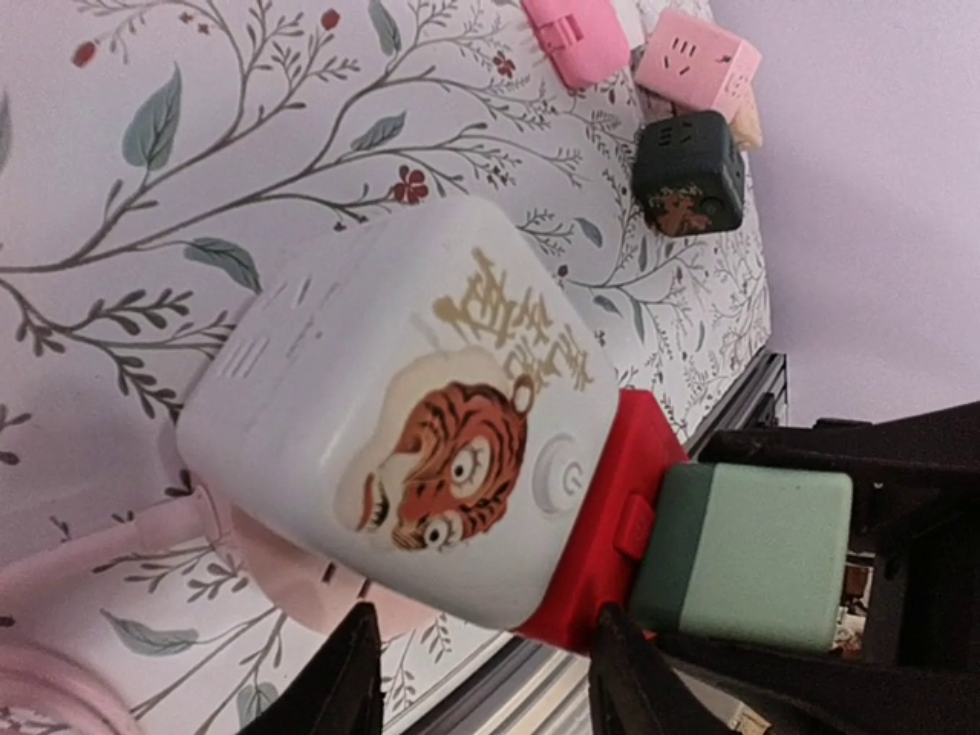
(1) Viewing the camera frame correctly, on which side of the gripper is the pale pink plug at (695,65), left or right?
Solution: Right.
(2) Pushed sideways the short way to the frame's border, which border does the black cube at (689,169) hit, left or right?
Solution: Right.
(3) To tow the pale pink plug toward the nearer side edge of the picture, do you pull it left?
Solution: No.
